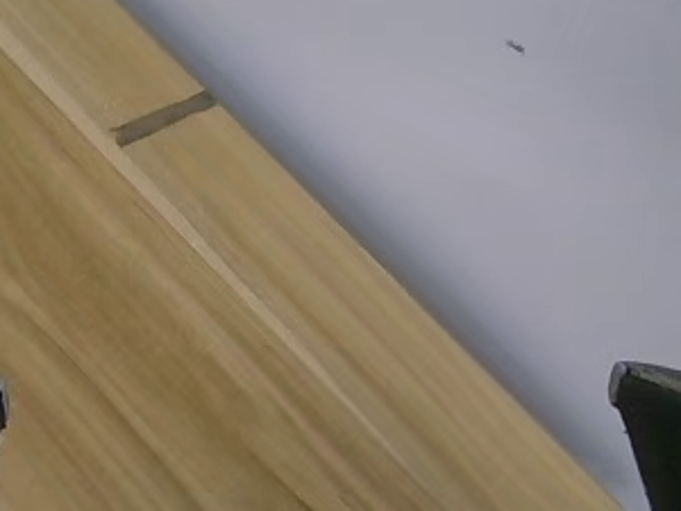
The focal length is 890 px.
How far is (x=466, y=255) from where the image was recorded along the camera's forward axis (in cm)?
38.1

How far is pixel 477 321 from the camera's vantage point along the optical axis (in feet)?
1.280

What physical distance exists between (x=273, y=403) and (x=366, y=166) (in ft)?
0.404

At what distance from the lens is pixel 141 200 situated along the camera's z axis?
0.321 metres

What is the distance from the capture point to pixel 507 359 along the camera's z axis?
0.391 meters

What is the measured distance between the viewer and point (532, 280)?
1.225 feet

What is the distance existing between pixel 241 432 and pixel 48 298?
3.17 inches

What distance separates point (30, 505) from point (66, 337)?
5.7cm

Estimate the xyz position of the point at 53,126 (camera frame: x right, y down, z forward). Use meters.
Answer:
(-0.107, -0.048, 0.322)

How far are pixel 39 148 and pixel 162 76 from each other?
5.9 centimetres

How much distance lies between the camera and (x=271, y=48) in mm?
385

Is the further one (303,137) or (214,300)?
(303,137)

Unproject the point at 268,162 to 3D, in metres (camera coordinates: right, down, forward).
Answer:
(-0.028, -0.036, 0.345)

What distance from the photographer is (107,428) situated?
28.4 cm

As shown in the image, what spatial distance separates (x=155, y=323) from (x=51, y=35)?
0.124m

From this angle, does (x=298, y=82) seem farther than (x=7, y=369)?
Yes

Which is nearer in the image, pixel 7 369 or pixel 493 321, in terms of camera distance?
pixel 7 369

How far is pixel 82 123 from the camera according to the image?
0.326 meters

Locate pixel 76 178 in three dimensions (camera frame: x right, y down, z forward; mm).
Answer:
(-96, -28, 317)

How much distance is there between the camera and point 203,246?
32.2cm

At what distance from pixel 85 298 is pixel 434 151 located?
0.508 feet
